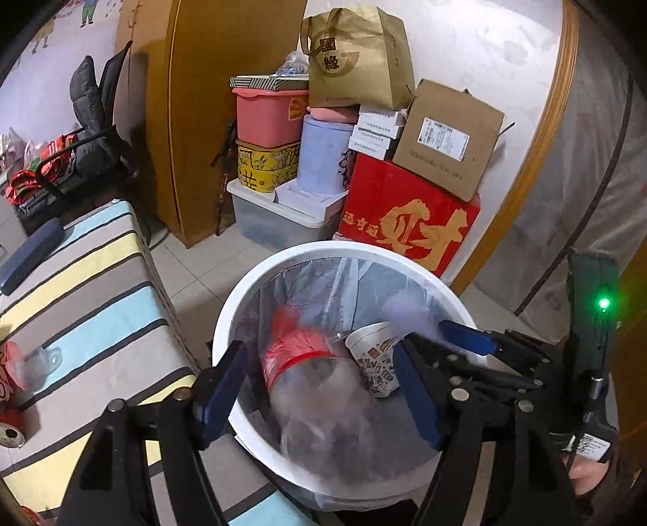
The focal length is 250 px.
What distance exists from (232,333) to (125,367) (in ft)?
0.320

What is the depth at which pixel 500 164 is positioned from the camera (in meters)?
0.559

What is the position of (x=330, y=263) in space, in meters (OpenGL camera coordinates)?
(0.012, 0.017, -0.270)

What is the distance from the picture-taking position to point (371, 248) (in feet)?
0.881

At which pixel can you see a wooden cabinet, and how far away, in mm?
[210, 101], 593 mm

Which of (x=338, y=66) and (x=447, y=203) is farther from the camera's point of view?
(x=447, y=203)

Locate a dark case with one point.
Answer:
(28, 254)

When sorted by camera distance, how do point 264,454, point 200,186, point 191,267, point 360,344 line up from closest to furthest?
point 264,454
point 360,344
point 200,186
point 191,267

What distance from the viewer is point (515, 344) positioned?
142 mm

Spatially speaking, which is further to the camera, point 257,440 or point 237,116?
point 237,116

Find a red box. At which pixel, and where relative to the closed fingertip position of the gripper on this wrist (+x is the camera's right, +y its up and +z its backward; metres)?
(409,218), offset (0.267, 0.215, -0.567)

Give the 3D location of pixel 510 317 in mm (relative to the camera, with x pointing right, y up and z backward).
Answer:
(948, -192, -958)

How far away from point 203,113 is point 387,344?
824 millimetres

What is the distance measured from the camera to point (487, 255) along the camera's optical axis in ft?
2.474

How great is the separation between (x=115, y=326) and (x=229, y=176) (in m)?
0.843

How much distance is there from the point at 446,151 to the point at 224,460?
2.273 ft

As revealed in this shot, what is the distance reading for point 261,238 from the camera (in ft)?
3.170

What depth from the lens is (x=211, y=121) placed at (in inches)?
25.69

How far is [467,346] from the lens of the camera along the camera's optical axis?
17.6cm

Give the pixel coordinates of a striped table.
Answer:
(89, 291)

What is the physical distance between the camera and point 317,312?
304 millimetres

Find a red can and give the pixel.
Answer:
[8,409]

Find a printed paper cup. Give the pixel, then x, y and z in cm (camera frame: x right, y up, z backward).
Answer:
[372, 359], at (6.2, -9.4, -27.6)
